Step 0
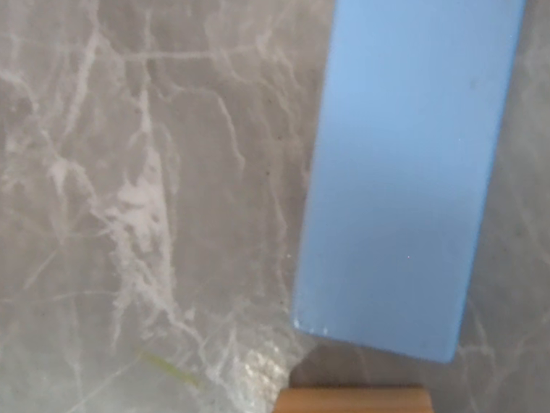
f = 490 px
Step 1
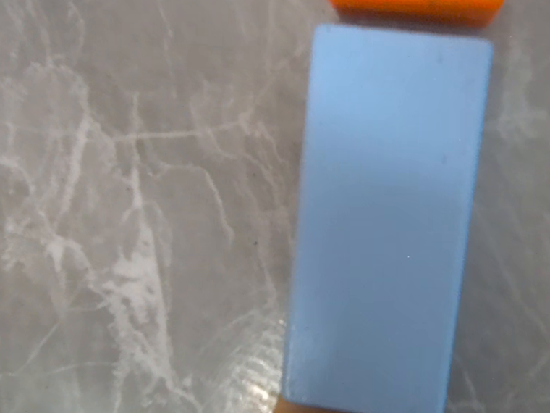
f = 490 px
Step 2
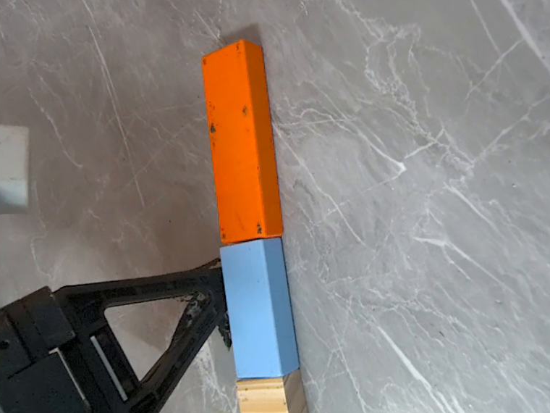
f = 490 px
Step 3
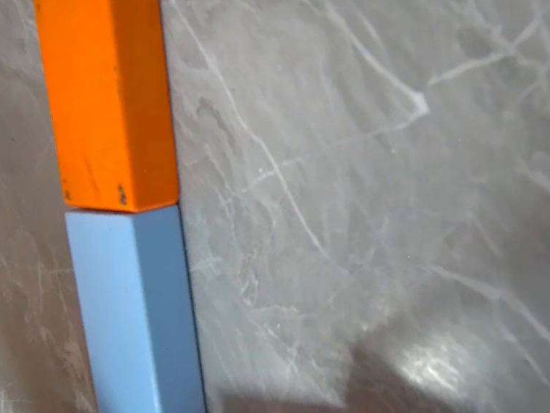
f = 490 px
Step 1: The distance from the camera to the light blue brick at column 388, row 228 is 0.077 metres.
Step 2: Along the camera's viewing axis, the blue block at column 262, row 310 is 0.231 metres out.
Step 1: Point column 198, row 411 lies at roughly 0.108 metres from the camera.
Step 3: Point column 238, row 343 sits 0.127 metres from the camera.
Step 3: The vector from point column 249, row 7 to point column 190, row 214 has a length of 0.050 metres.
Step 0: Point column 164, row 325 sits 0.107 metres from the camera.
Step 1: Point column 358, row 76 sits 0.076 metres from the camera.
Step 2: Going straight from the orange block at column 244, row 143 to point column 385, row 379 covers 0.120 metres.
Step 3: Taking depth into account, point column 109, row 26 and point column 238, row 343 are 0.075 metres apart.
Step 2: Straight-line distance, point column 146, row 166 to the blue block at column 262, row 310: 0.121 metres.
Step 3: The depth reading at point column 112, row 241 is 0.127 metres.
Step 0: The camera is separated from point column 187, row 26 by 0.097 metres.
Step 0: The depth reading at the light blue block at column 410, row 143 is 0.074 metres.
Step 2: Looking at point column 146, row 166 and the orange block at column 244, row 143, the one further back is point column 146, row 166.
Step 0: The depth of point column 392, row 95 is 0.074 metres.
